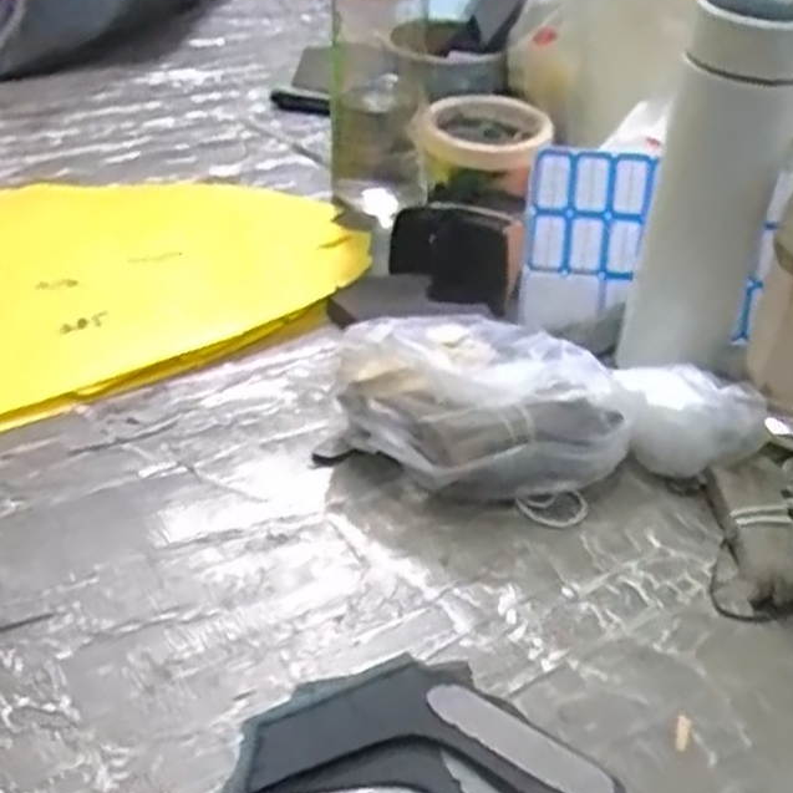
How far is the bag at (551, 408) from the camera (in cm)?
56.0
